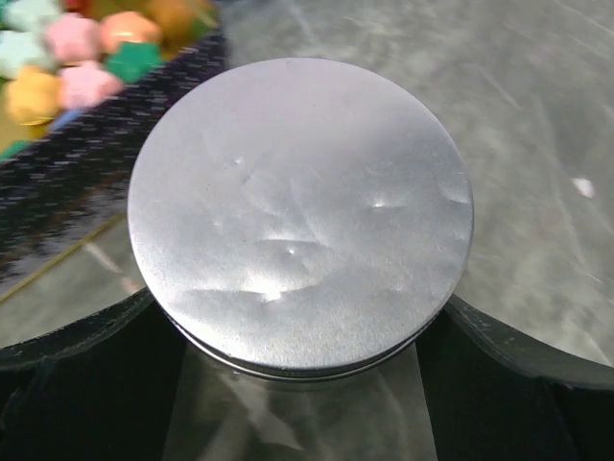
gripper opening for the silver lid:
0.08 m
